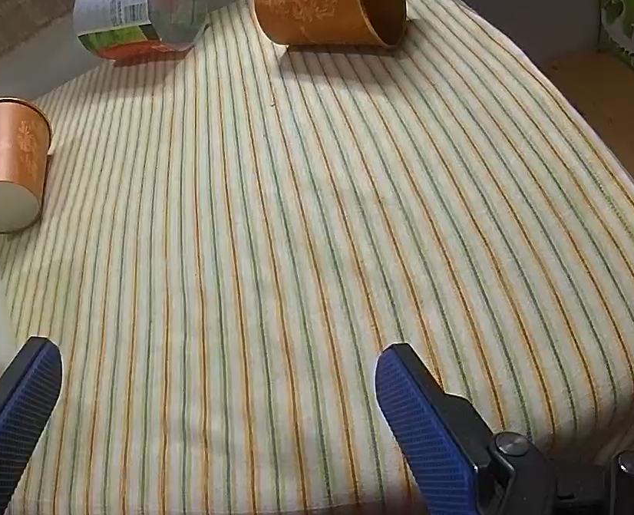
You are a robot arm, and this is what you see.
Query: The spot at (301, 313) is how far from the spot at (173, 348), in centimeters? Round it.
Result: About 6 centimeters.
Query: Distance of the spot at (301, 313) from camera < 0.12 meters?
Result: Nope.
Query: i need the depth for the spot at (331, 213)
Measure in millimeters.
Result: About 223 millimeters.
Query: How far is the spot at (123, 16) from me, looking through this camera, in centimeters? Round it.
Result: About 32 centimeters.
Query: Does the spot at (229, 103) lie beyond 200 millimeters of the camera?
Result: Yep.
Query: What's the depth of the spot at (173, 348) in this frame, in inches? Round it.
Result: About 8 inches.
